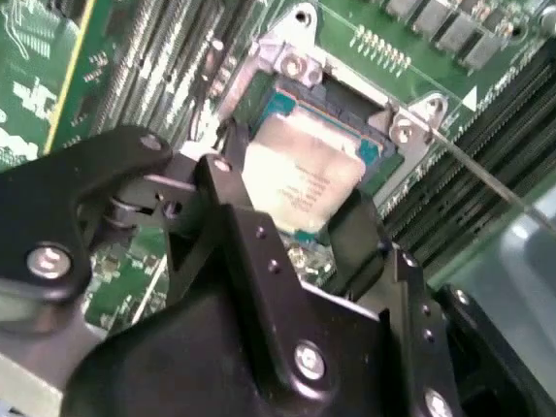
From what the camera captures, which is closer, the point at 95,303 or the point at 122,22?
the point at 122,22

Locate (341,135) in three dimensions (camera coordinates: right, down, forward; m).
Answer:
(0.023, -0.027, 0.141)

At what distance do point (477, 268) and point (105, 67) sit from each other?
0.556 feet

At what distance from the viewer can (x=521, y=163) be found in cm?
14.8

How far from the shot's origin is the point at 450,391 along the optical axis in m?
0.079

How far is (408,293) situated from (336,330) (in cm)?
2.7

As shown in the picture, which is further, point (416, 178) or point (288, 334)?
point (416, 178)

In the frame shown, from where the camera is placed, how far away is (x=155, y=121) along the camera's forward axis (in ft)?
0.464

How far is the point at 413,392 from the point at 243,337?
0.034 m

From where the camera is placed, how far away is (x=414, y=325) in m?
0.092

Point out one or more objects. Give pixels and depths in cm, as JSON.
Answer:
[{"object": "metal-framed socket", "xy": [299, 67], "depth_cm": 12.9}]

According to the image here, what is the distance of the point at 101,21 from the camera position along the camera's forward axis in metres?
0.102

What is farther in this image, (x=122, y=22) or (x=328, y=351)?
(x=122, y=22)

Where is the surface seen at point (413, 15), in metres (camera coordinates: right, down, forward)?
(0.042, -0.060, 0.119)

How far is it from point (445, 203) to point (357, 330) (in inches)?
3.59

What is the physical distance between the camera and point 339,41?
0.127m

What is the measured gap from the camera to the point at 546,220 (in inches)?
6.12

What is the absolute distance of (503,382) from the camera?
9.8 centimetres
